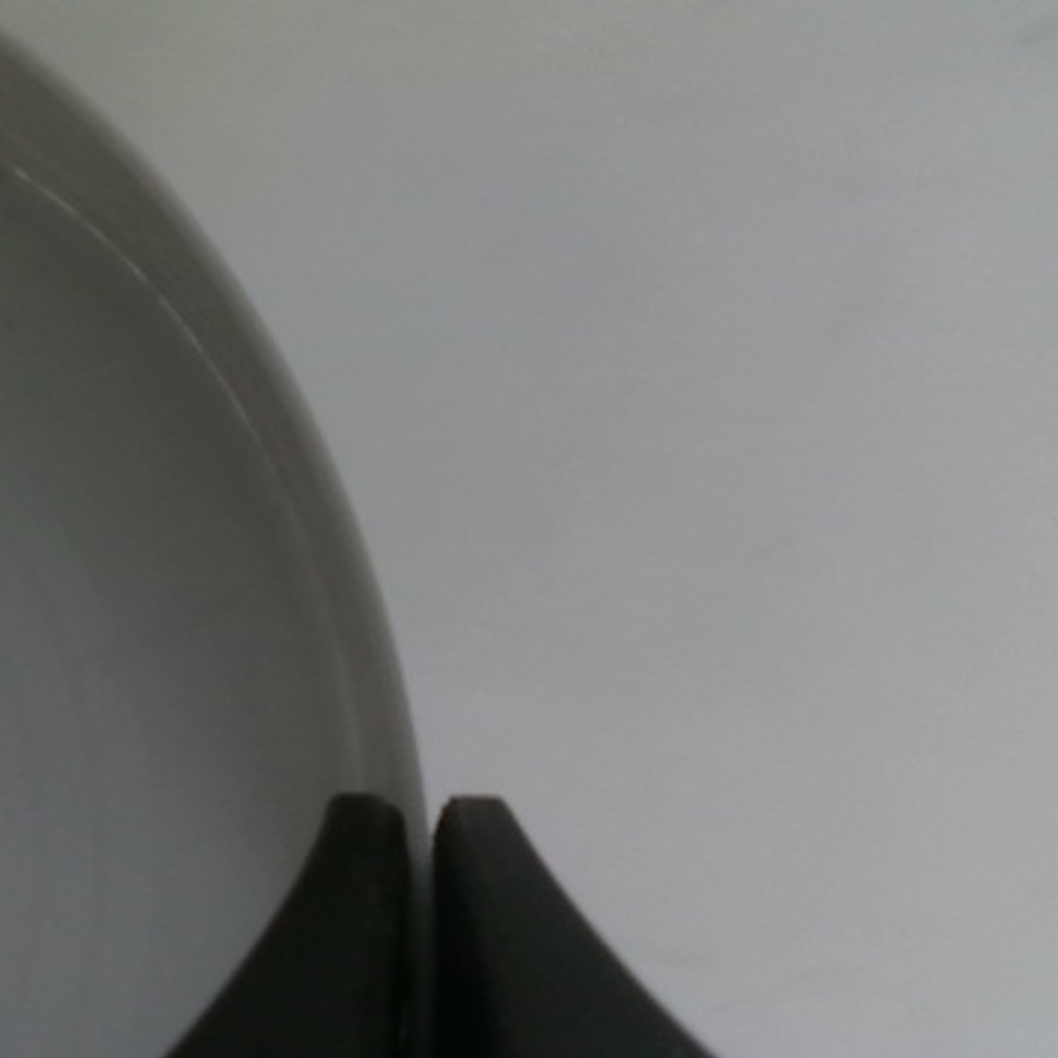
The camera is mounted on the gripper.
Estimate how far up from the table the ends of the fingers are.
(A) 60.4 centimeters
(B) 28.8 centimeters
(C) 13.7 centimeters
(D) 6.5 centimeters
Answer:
(C)
